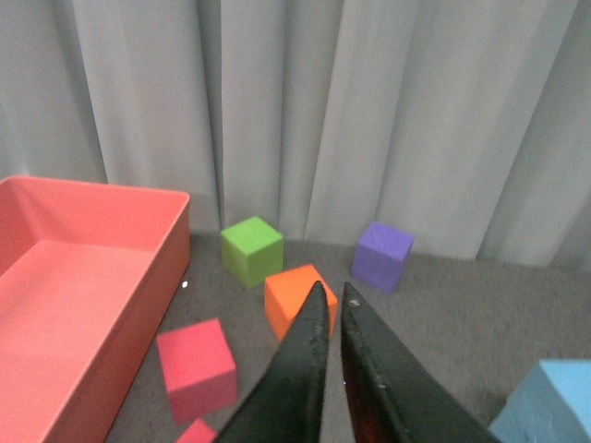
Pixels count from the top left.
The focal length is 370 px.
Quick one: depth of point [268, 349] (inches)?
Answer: About 16.1 in
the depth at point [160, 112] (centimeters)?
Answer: About 47.7 cm
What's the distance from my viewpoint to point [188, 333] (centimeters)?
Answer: About 35.1 cm
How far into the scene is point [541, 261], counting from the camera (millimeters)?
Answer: About 576 mm
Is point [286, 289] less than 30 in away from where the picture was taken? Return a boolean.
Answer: True
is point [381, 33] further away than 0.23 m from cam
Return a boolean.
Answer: True
